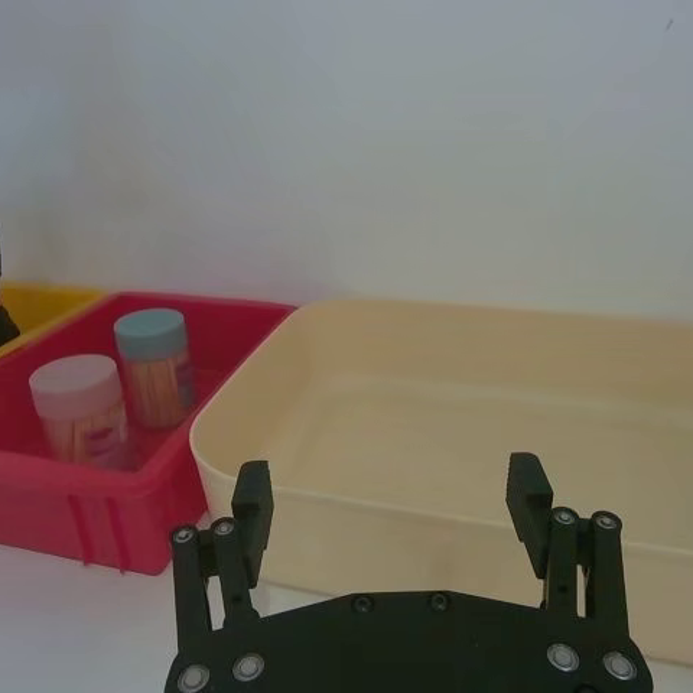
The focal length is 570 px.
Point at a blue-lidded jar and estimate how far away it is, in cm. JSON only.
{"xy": [152, 342], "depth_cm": 40.2}
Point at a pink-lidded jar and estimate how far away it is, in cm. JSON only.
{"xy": [78, 400], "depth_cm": 33.4}
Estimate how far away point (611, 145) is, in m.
0.402
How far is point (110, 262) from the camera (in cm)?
53.1
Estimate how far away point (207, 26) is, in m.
0.429
